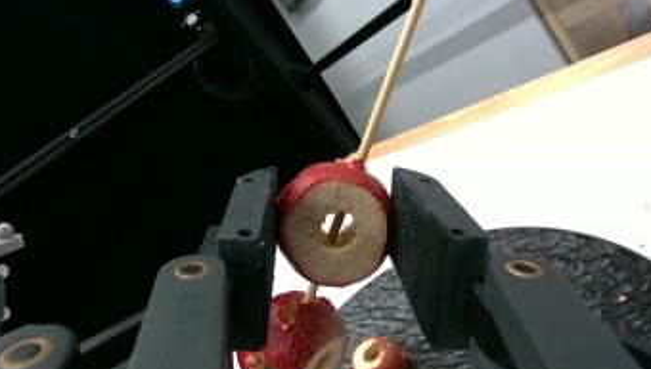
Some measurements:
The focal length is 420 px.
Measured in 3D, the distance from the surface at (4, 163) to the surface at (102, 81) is 38.3cm.
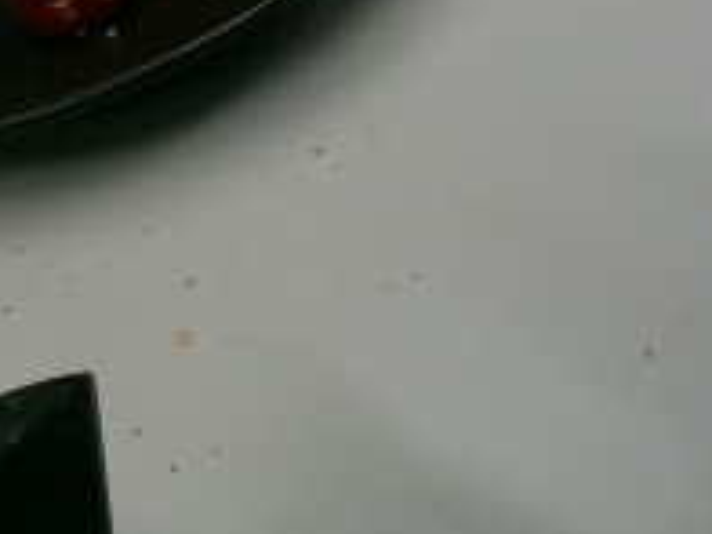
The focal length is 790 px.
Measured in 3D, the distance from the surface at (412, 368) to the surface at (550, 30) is 8.9cm.
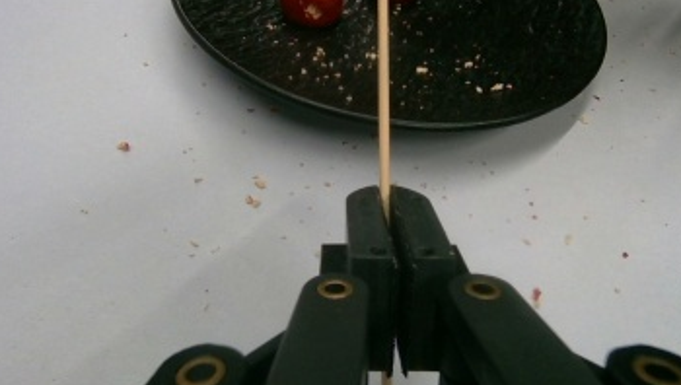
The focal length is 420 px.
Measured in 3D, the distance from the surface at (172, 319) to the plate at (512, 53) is 18.2cm.
